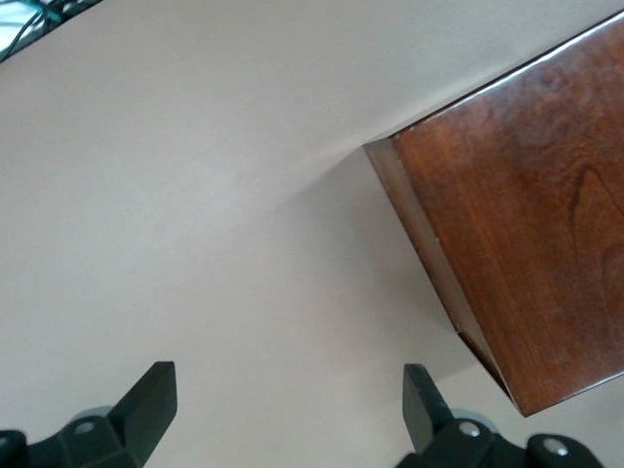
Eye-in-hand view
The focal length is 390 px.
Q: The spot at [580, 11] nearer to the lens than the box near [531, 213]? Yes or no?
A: no
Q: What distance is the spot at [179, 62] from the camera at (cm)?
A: Somewhere near 56 cm.
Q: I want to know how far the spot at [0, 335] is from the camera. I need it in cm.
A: It's about 64 cm away.
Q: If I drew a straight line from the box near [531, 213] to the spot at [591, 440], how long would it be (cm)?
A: Approximately 55 cm.
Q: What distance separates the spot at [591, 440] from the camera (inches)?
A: The camera is 26 in from the spot at [591, 440].
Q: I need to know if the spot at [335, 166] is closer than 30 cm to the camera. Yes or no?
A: no
